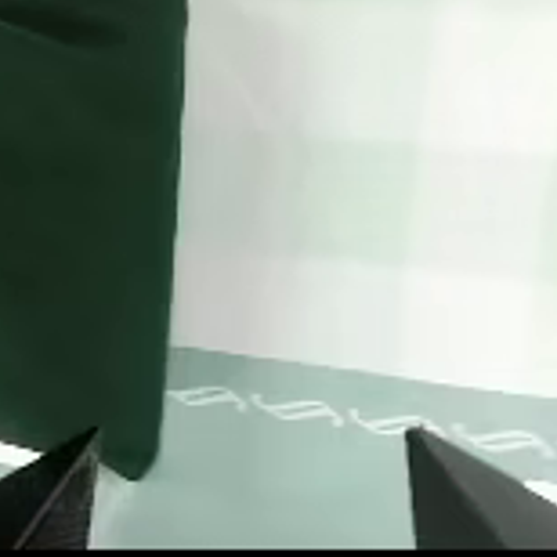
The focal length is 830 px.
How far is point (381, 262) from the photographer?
0.28 m

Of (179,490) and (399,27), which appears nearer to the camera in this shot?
(399,27)

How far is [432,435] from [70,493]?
82 mm

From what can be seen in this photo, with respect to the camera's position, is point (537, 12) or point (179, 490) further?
point (179, 490)

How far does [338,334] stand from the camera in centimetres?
29.6

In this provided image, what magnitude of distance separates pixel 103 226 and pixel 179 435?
0.09 m

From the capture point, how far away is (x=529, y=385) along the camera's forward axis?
0.29 metres

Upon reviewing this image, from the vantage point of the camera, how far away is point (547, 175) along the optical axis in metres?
0.26

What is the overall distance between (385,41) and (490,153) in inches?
1.87

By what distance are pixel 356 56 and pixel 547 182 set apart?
71 millimetres

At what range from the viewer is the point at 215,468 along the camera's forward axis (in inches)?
13.00

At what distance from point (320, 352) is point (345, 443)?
3.9 centimetres

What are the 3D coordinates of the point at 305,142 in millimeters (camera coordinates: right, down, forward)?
(9, -44, 272)

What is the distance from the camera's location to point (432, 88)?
0.848ft

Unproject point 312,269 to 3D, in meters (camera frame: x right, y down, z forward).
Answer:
(0.012, -0.003, 0.288)

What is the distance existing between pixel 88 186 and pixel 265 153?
0.06 meters

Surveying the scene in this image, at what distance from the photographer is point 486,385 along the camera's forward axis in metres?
0.29

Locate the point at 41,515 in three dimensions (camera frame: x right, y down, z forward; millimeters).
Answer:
(-44, 44, 151)

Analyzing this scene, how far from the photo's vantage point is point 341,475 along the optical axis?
318mm

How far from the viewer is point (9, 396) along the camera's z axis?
12.87 inches
